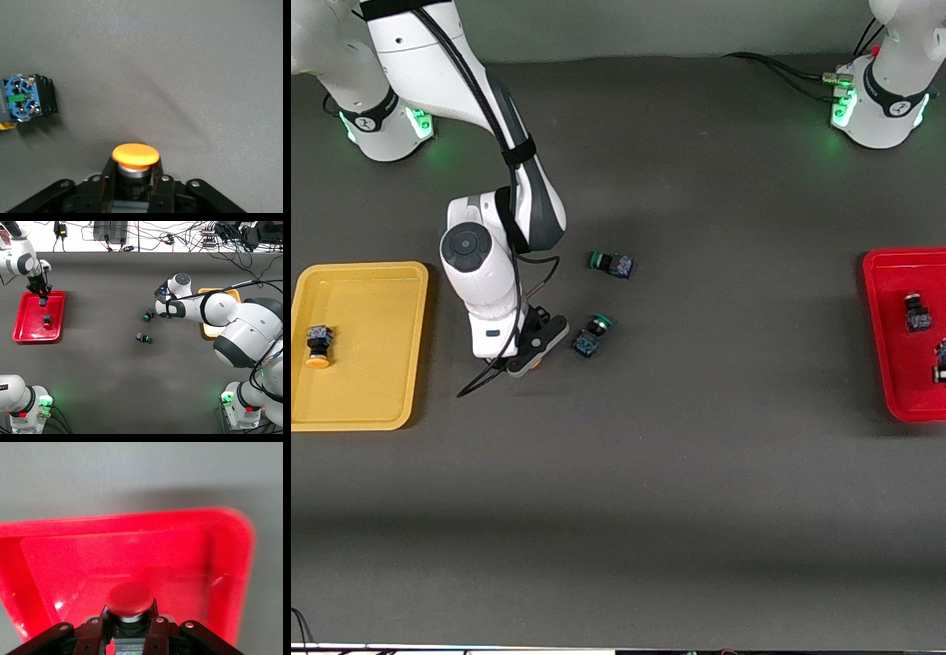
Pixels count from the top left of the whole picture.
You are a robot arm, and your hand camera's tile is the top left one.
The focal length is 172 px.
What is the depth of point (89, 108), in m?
0.162
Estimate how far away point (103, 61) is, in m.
0.162
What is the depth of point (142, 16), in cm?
16.2
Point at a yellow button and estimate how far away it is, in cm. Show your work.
Location: (135, 155)
Edges: (112, 152), (158, 160)
Size in the image = √((158 − 112)² + (160 − 152)²) = 47 px
Actual size ≈ 3.8 cm
Distance from the camera = focal length × actual size ÷ size in the image = 172 × 3.8 ÷ 47 = 13.9 cm
